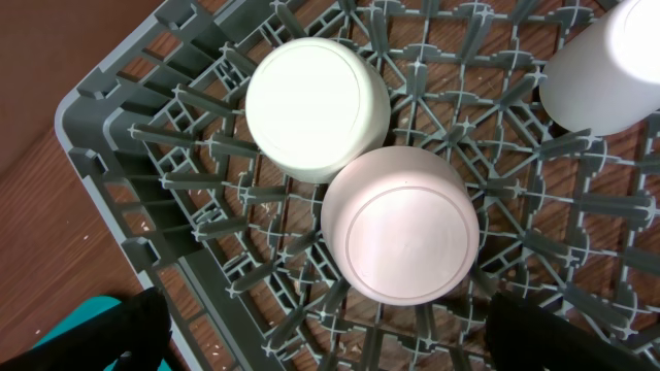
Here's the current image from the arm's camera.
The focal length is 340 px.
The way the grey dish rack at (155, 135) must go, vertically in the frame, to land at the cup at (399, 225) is down.
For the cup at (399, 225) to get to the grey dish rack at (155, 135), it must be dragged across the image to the left.
